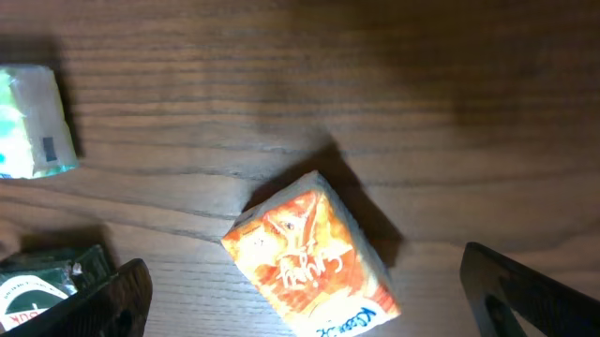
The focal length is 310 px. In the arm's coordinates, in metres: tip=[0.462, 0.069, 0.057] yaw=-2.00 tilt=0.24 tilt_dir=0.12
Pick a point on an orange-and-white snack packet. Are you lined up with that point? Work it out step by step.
Orange-and-white snack packet: at (298, 248)
Where the gripper would land: (307, 231)
Error right in the picture ≈ -0.004 m
Error up in the picture ≈ -0.007 m
Picture right, in the arm's axes = (cos(yaw), sin(yaw)) = (cos(-2.00), sin(-2.00)) = (-0.416, -0.909)
Picture up, in the arm's axes = (-sin(yaw), cos(yaw)) = (0.909, -0.416)
Move = error right × picture right + error up × picture up = -0.004 × (-0.416, -0.909) + (-0.007) × (0.909, -0.416) = (-0.005, 0.007) m
Goal = tip + move = (0.462, 0.069) + (-0.005, 0.007) = (0.457, 0.076) m
Distance to move = √((-0.005)² + 0.007²) = 0.009 m
Lined up (within 0.02 m)? 0.009 < 0.02, so yes
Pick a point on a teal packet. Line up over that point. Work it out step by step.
Teal packet: at (38, 155)
Where the gripper would land: (307, 231)
Error right in the picture ≈ -0.131 m
Error up in the picture ≈ 0.028 m
Picture right, in the arm's axes = (cos(yaw), sin(yaw)) = (cos(-2.00), sin(-2.00)) = (-0.416, -0.909)
Picture up, in the arm's axes = (-sin(yaw), cos(yaw)) = (0.909, -0.416)
Move = error right × picture right + error up × picture up = -0.131 × (-0.416, -0.909) + 0.028 × (0.909, -0.416) = (0.080, 0.107) m
Goal = tip + move = (0.462, 0.069) + (0.080, 0.107) = (0.542, 0.176) m
Distance to move = √(0.080² + 0.107²) = 0.134 m
Already lined up (within 0.02 m)? 0.134 ≥ 0.02, so no
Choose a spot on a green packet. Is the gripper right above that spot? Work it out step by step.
Green packet: at (44, 276)
Where the gripper would land: (307, 231)
Error right in the picture ≈ -0.143 m
Error up in the picture ≈ -0.039 m
Picture right, in the arm's axes = (cos(yaw), sin(yaw)) = (cos(-2.00), sin(-2.00)) = (-0.416, -0.909)
Picture up, in the arm's axes = (-sin(yaw), cos(yaw)) = (0.909, -0.416)
Move = error right × picture right + error up × picture up = -0.143 × (-0.416, -0.909) + (-0.039) × (0.909, -0.416) = (0.024, 0.146) m
Goal = tip + move = (0.462, 0.069) + (0.024, 0.146) = (0.486, 0.215) m
Distance to move = √(0.024² + 0.146²) = 0.148 m
Lined up (within 0.02 m)? 0.148 ≥ 0.02, so no
